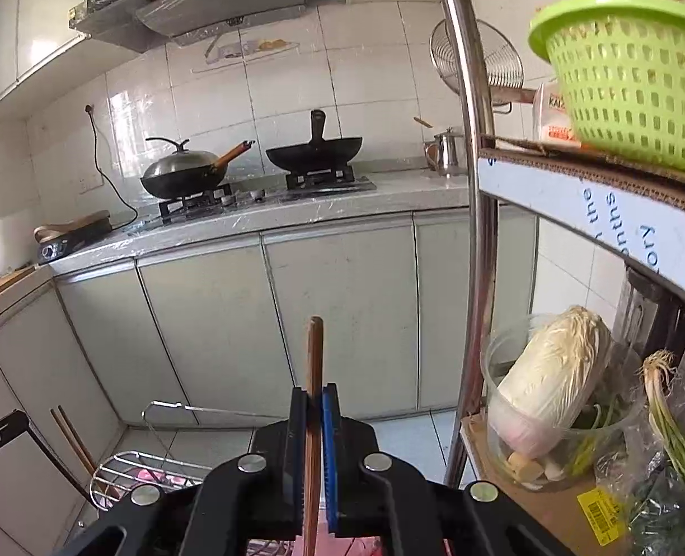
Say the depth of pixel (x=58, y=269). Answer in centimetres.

85.5

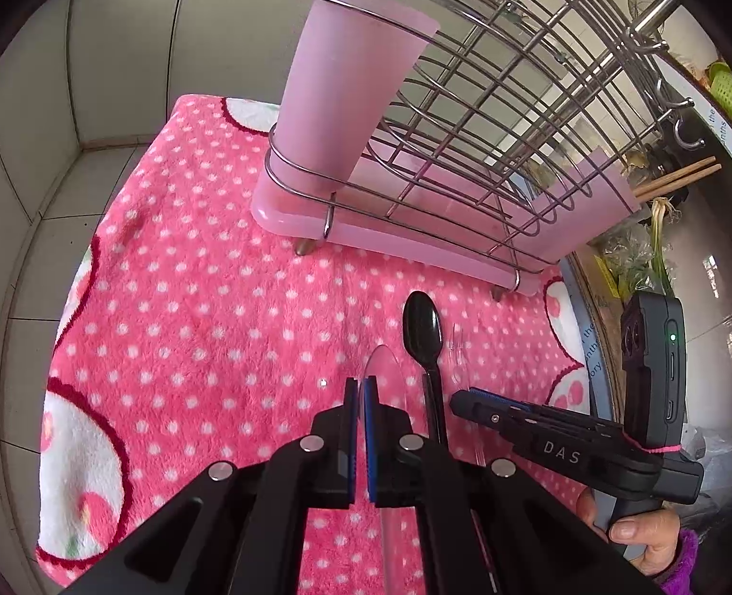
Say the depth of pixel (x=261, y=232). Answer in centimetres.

19.7

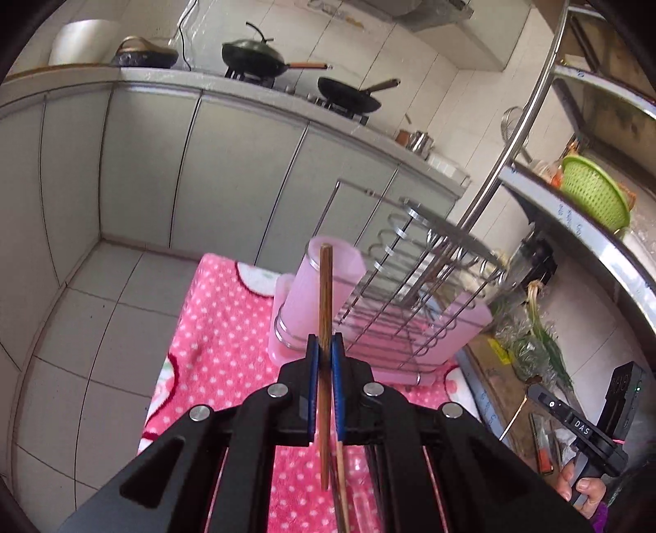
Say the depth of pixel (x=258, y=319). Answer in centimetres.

34.8

